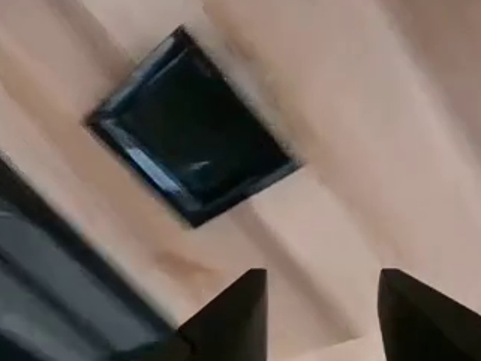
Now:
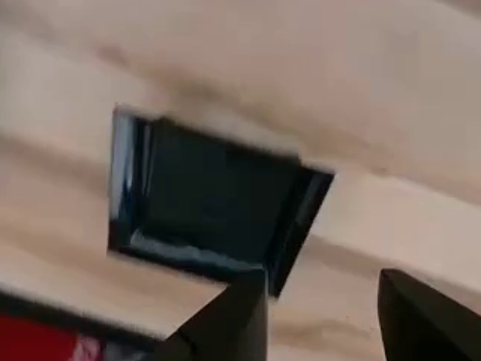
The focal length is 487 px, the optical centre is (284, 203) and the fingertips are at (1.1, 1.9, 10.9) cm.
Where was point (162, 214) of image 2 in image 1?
[140, 116]
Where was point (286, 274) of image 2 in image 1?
[207, 219]
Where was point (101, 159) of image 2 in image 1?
[122, 46]
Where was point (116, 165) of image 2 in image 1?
[141, 61]
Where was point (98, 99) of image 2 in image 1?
[161, 5]
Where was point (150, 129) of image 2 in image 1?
[190, 54]
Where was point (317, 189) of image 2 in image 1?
[280, 174]
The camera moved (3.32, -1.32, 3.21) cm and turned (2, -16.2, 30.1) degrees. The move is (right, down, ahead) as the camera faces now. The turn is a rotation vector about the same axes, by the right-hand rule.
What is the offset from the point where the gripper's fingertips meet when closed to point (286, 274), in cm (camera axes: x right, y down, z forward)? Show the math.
Match in image 1: (207, 219)
Lens distortion: small
Corrected for the turn = (207, 219) rotated by (-2, 16.2, -30.1) degrees = (362, 236)
Parallax in x = 362 - 286 = 76 px
Pixels from centre = 362 - 284 = 78 px
Depth = (focal length · move right - pixels from centre · move ahead) / parallax = (487 · 3.32 - 78 · 3.21) / 76 = (1616.84 - 250.38) / 76 = 1366.46 / 76 = 18.0 cm
Right of the camera = (x - centre x) · depth / focal length = (286 - 284) · 18.0 / 487 = 0.1 cm
Down from the camera = (y - centre y) · depth / focal length = (274 - 203) · 18.0 / 487 = 2.6 cm
From the fingertips = (right, down, depth) - fingertips = (0.1, 2.6, 18.0) - (1.1, 1.9, 10.9) = (-1.0, 0.7, 7.1) cm
Would the fingertips close on that exact spot? no
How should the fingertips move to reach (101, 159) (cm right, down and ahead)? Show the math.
Match in image 1: (122, 46)
Lens distortion: small
Corrected for the turn = (122, 46) rotated by (-2, 16.2, -30.1) degrees = (213, 134)
Parallax in x = 213 - 101 = 112 px
Pixels from centre = 213 - 284 = -71 px
Depth = (focal length · move right - pixels from centre · move ahead) / parallax = (487 · 3.32 - (-71) · 3.21) / 112 = (1616.84 - (-227.91)) / 112 = 1844.75 / 112 = 16.5 cm
Right of the camera = (x - centre x) · depth / focal length = (101 - 284) · 16.5 / 487 = -6.2 cm
Down from the camera = (y - centre y) · depth / focal length = (159 - 203) · 16.5 / 487 = -1.5 cm
From the fingertips = (right, down, depth) - fingertips = (-6.2, -1.5, 16.5) - (1.1, 1.9, 10.9) = (-7.3, -3.4, 5.6) cm
Would the fingertips close on that exact spot? no
